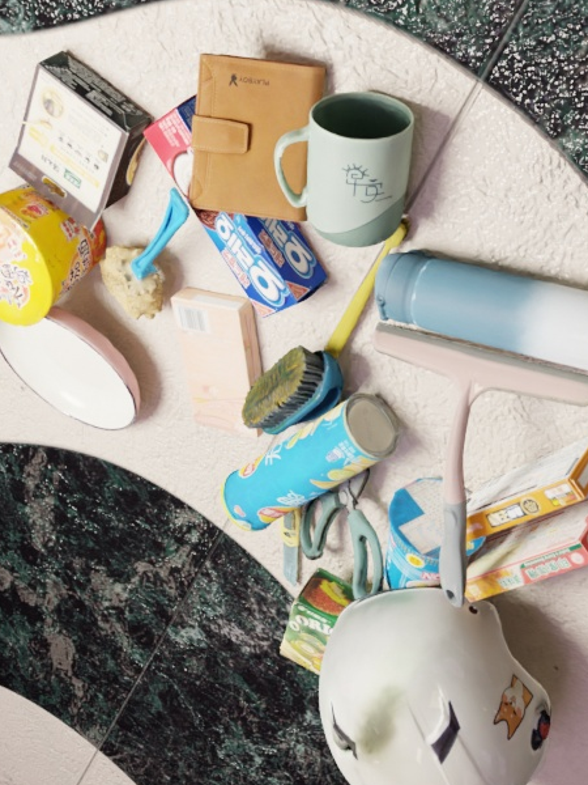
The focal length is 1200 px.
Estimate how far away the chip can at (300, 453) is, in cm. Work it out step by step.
Opposite edges: (227, 514), (394, 412)
True size across the view ≈ 20.0 cm
Size in the image = √((394 - 227)² + (514 - 412)²) = 196 px
Distance = focal length × true size / size in the image = 1200 × 20.0 / 196 = 122.4 cm
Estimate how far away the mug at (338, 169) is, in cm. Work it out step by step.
Opposite edges: (345, 93), (346, 247)
True size across the view ≈ 12.8 cm
Size in the image = √((346 - 345)² + (247 - 93)²) = 154 px
Distance = focal length × true size / size in the image = 1200 × 12.8 / 154 = 99.7 cm
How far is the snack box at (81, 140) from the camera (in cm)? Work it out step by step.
Opposite edges: (26, 106), (129, 183)
True size across the view ≈ 12.5 cm
Size in the image = √((129 - 26)² + (183 - 106)²) = 129 px
Distance = focal length × true size / size in the image = 1200 × 12.5 / 129 = 116.3 cm
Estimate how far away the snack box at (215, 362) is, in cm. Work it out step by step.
Opposite edges: (208, 291), (238, 433)
True size across the view ≈ 15.2 cm
Size in the image = √((238 - 208)² + (433 - 291)²) = 145 px
Distance = focal length × true size / size in the image = 1200 × 15.2 / 145 = 125.8 cm
